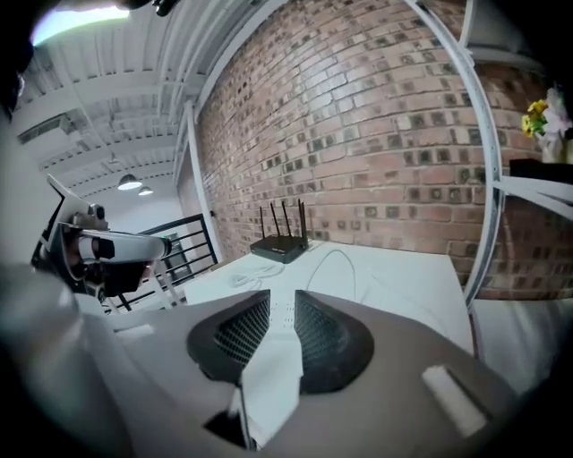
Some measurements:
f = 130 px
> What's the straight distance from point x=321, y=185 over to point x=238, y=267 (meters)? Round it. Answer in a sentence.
Point x=321, y=185 and point x=238, y=267 are 0.50 metres apart.
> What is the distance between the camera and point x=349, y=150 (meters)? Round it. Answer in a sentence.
The estimated depth of point x=349, y=150 from the camera is 0.44 metres.
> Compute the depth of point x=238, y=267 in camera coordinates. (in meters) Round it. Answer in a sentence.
Point x=238, y=267 is at a depth of 0.53 metres.
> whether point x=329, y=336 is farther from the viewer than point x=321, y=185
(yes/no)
no
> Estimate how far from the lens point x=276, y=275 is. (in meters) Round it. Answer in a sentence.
The z-distance from the camera to point x=276, y=275 is 0.45 metres.
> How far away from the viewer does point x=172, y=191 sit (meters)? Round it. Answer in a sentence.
Point x=172, y=191 lies at roughly 3.52 metres from the camera.
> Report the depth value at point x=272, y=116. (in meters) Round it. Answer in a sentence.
From the lens, point x=272, y=116 is about 0.62 metres away.
